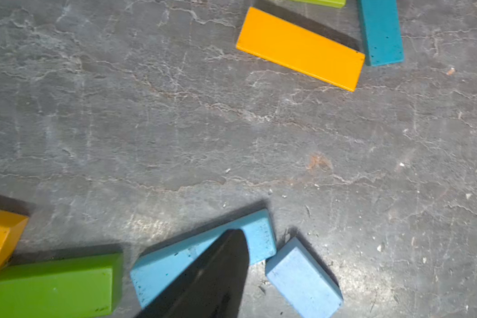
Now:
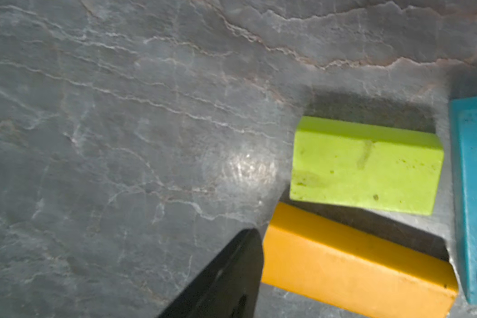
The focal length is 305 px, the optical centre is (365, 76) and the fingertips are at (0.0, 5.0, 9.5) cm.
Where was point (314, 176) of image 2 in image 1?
out of view
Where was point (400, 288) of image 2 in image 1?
[330, 51]
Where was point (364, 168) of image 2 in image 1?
out of view
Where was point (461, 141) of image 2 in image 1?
out of view
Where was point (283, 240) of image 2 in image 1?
[257, 17]
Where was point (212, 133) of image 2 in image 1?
out of view
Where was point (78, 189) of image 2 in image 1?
out of view
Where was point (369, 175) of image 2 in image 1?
out of view
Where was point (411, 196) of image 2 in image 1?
out of view
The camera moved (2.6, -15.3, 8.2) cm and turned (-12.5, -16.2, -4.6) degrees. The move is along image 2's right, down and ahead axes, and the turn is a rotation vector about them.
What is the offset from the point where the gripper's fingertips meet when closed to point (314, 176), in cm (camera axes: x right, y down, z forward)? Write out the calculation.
In image 1: out of view, so can't triangulate
Depth by eye: about 12.4 cm
Right of the camera: about -2.1 cm
Down from the camera: about 3.8 cm
Offset = (right, down, depth) - fingertips = (-2.1, 3.8, 12.4) - (0.0, 5.0, 9.5) = (-2.1, -1.2, 2.9) cm
Between the fingers? no
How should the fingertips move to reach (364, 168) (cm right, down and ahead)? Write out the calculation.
In image 1: out of view, so can't triangulate
Depth by eye: about 12.4 cm
Right of the camera: about 0.0 cm
Down from the camera: about 3.5 cm
Offset = (right, down, depth) - fingertips = (0.0, 3.5, 12.4) - (0.0, 5.0, 9.5) = (0.0, -1.5, 2.9) cm
Between the fingers? no
